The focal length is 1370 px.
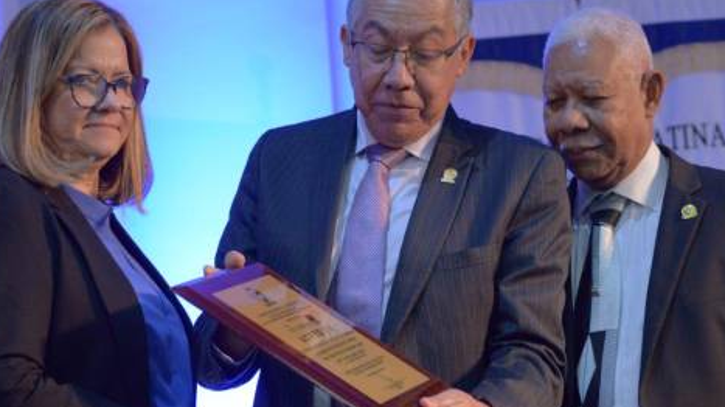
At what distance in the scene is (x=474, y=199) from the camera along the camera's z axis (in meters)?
2.49

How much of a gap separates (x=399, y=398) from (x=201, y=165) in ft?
8.74

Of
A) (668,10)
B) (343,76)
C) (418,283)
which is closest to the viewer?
(418,283)

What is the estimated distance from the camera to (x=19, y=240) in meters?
2.27

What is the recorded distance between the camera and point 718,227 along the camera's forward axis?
2.81 metres

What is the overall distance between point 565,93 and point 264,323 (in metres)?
1.10

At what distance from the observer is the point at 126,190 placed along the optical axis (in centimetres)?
265

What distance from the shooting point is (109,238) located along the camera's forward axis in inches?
100

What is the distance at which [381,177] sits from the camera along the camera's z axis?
258 centimetres

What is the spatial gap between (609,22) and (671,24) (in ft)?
4.52

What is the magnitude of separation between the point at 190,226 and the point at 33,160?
2.18m

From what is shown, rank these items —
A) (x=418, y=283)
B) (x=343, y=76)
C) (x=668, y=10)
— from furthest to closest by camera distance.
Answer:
(x=343, y=76)
(x=668, y=10)
(x=418, y=283)

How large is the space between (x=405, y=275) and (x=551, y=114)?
2.36ft

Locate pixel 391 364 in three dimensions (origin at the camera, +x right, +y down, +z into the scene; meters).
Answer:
(0.05, 0.25, 2.14)

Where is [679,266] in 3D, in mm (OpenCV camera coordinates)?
(641, 127, 2754)

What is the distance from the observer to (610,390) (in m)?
2.70

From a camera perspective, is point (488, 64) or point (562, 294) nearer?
point (562, 294)

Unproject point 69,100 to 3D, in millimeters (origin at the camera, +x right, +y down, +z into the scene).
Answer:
(-521, -184, 2436)

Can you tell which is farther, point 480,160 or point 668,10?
point 668,10

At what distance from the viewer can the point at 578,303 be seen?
9.18ft

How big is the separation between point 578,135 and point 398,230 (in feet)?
1.95

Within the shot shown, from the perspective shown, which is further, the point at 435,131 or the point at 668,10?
the point at 668,10

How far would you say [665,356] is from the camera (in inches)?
107
